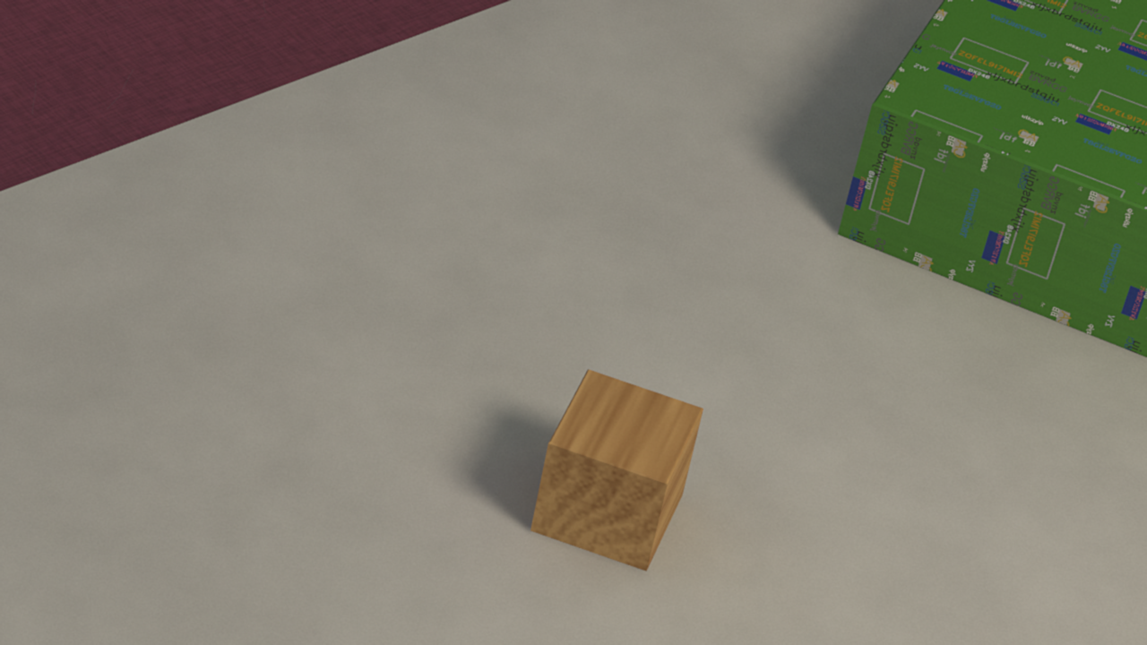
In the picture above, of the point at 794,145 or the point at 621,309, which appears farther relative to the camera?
the point at 794,145

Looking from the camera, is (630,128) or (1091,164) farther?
(630,128)

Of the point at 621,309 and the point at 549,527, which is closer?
the point at 549,527

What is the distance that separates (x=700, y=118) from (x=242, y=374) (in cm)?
23.1

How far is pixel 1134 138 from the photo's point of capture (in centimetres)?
115.4

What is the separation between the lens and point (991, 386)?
113.3cm

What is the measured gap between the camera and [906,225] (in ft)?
3.833

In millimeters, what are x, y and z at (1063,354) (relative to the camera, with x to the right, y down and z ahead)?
(170, 11, 1152)

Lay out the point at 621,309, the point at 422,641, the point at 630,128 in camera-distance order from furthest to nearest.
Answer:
the point at 630,128, the point at 621,309, the point at 422,641

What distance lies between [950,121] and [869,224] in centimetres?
5.3

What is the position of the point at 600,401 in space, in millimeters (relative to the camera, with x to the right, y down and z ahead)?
(9, 25, 1037)

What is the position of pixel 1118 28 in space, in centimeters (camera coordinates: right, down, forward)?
(19.8, -10.7, 120.5)

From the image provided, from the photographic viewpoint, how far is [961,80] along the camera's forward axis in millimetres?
1164

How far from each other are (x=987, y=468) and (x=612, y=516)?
0.145 m

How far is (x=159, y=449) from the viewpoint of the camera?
3.432 feet

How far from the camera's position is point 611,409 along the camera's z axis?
40.73 inches

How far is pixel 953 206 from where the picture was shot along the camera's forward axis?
1155mm

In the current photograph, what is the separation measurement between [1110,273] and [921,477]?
111 millimetres

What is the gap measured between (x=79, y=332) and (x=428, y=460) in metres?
0.123

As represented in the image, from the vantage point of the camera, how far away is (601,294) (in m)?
1.138

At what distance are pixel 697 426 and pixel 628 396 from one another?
2.4cm

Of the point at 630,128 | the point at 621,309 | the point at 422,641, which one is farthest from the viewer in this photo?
the point at 630,128

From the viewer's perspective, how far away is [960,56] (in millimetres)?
1175
